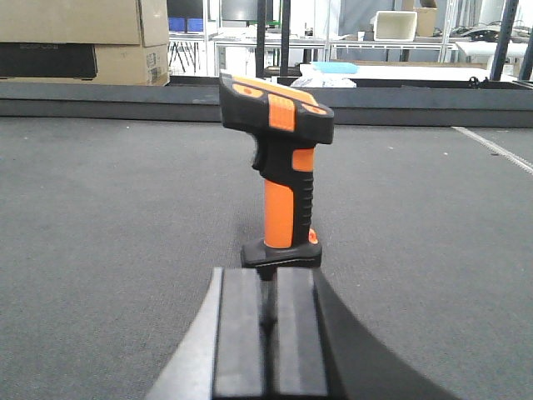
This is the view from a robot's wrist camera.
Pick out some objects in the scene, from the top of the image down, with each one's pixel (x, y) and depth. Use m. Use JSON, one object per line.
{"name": "brown cardboard box", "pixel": [145, 22], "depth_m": 0.951}
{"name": "brown cardboard box", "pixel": [127, 64], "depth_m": 0.957}
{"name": "orange black handheld scanner", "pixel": [286, 124], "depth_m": 0.317}

